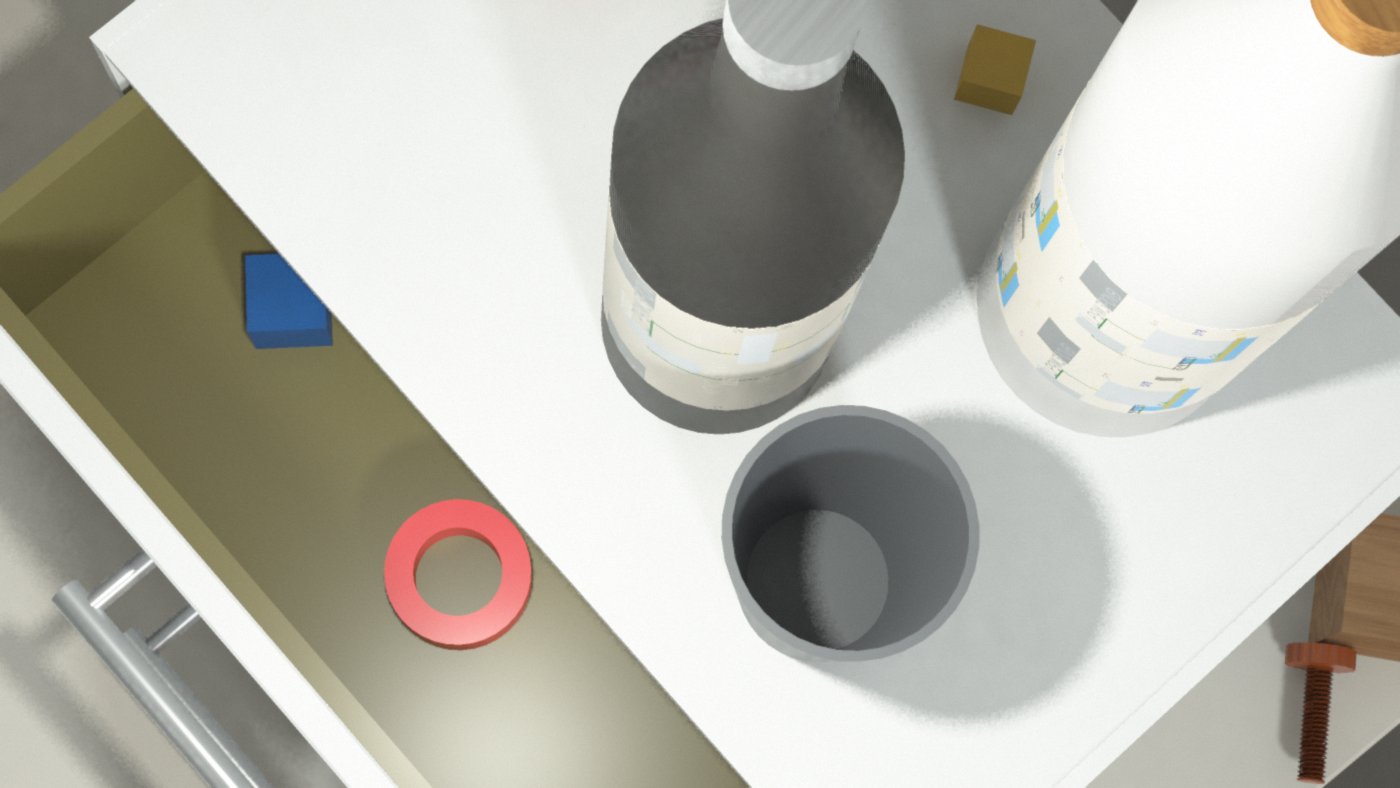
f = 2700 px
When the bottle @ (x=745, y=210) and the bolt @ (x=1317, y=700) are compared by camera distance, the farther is the bolt.
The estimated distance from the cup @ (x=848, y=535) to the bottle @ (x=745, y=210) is 22 centimetres.
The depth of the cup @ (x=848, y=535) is 86 centimetres.
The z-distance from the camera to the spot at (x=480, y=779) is 97 centimetres.
